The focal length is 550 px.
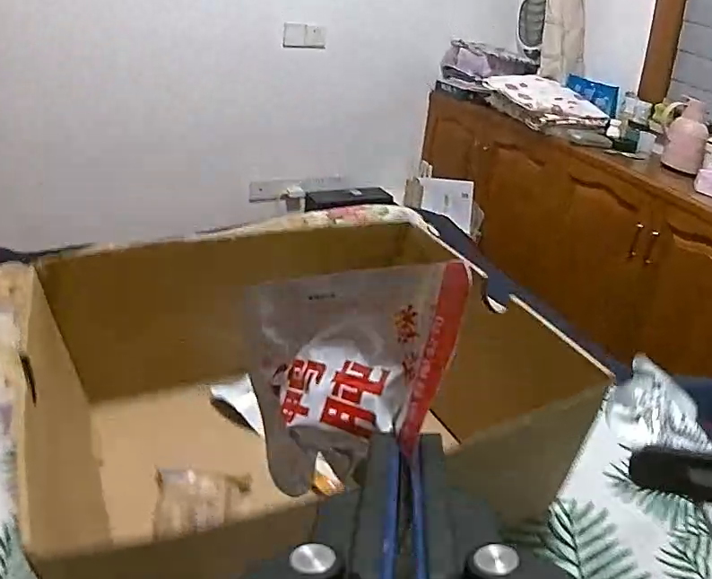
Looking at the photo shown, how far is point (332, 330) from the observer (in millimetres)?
135

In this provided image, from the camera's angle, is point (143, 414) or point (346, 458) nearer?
point (346, 458)

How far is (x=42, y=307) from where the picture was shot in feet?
1.063

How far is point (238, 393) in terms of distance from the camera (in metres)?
0.417

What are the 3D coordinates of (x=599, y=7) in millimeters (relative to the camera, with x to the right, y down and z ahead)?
(932, -1130, 1821)

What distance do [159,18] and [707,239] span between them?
6.003 feet

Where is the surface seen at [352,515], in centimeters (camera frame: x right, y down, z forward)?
(-0.1, 4.1, 9.4)

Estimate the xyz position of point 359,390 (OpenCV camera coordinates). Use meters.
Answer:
(0.001, 0.024, 0.132)

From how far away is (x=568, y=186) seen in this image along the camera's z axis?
1.670 m

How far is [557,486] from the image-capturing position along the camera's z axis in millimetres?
334

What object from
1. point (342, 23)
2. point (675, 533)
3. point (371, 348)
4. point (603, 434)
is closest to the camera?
point (371, 348)

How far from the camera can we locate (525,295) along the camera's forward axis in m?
1.262

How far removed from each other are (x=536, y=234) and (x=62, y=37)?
176.9 cm

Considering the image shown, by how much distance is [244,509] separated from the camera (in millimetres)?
331

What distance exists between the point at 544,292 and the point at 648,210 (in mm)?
537

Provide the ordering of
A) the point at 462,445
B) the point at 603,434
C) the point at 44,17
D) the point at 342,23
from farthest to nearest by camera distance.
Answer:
the point at 342,23
the point at 44,17
the point at 603,434
the point at 462,445

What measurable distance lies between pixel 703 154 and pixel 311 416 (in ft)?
5.710

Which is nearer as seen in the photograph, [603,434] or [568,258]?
[603,434]

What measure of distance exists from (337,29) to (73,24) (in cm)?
98.4

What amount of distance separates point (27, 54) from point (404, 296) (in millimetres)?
1903

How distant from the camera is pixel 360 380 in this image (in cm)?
13.2

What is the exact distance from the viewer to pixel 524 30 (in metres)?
2.213

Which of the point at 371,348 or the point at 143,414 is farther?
the point at 143,414
